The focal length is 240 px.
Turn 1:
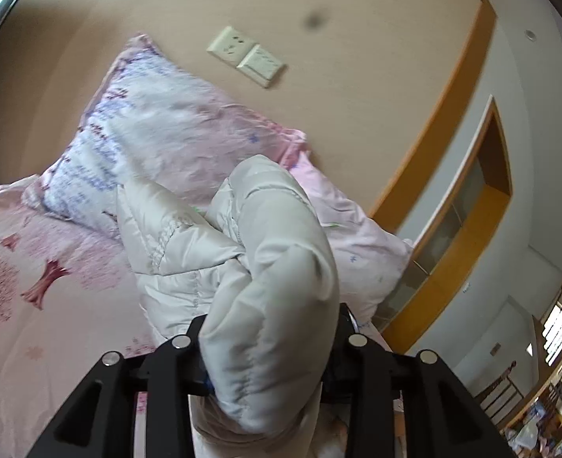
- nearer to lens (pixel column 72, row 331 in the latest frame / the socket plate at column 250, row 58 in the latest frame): Pixel column 72, row 331 in the latest frame.
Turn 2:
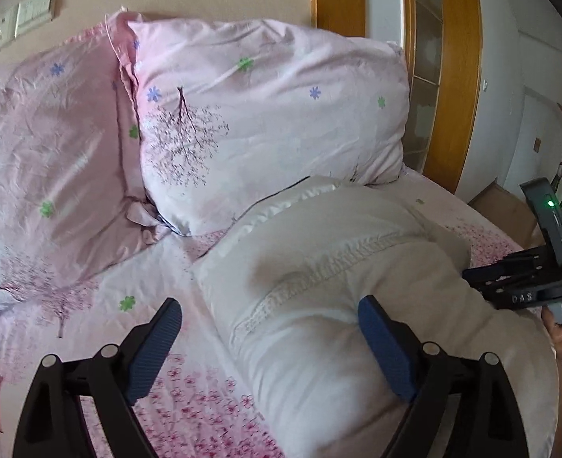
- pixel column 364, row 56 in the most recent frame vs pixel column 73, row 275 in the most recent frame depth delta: 0.071 m.
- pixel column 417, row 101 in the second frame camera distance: 1.196 m.
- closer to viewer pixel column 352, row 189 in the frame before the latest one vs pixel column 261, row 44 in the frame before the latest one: Pixel column 261, row 44 in the frame before the latest one.
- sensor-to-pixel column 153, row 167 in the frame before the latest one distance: 0.379 m.
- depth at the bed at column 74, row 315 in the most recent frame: 0.215 m.
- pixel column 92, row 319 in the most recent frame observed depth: 0.216 m.
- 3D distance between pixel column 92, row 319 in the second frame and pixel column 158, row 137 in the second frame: 0.248 m.
